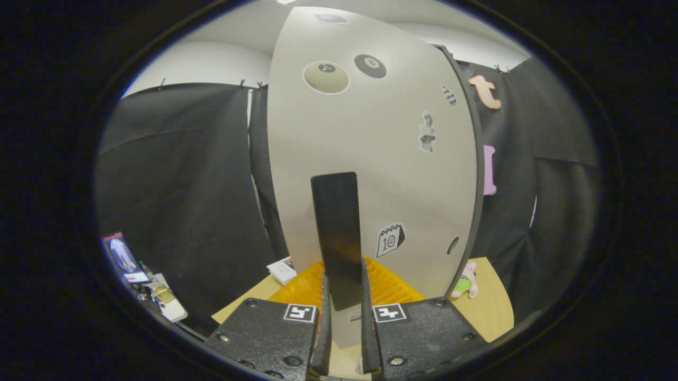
### Estimate the camera's range to the spot at 262,214. Report lengths in centimetres. Spell it out.
one hundred five centimetres

### Need to know how much deeper the spot at 243,107 is than the spot at 205,182. Report lengths in centimetres. Spell it out.
thirteen centimetres

### Farther one, the spot at 266,305 or the spot at 252,164?
the spot at 252,164

### How far do you reckon the spot at 260,190 is from the spot at 205,182? Report lengths in centimetres. Spell it out.
thirty-seven centimetres

### Along the viewing direction, how far away is the spot at 216,138? Report lengths in centimetres. Spell it out.
seventy-eight centimetres

### How far is the spot at 243,107 to the spot at 266,305? Report lengths in centimetres. Spell it out.
one hundred twenty-nine centimetres

### What's the range from the camera to the spot at 260,190? Report lengths in centimetres. Spell it out.
one hundred one centimetres

### Please compute the straight-line distance between the spot at 252,164 and the spot at 262,214. Report lengths in centimetres. Spell it out.
thirty-nine centimetres

